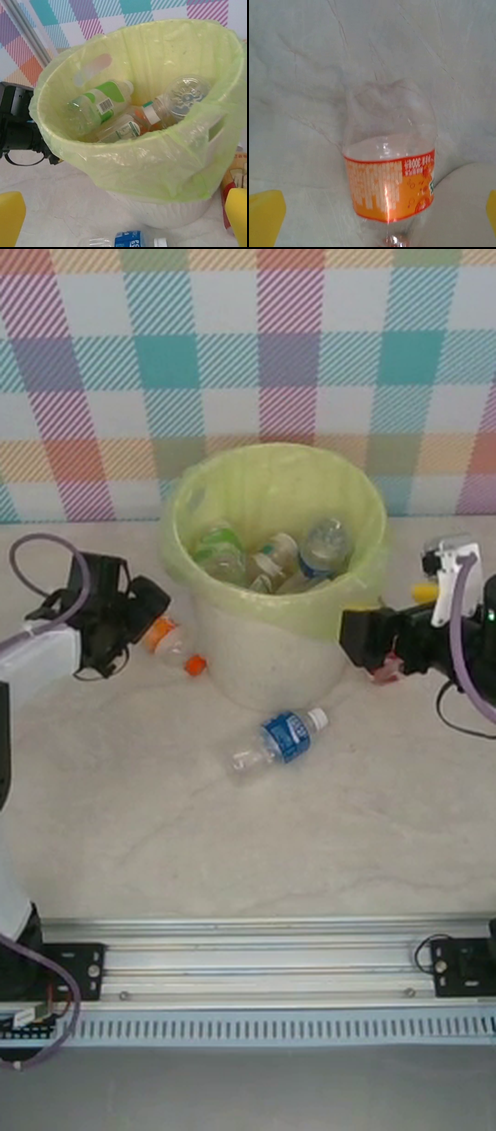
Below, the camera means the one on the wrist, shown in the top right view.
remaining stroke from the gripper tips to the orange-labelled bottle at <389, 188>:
0.9 inches
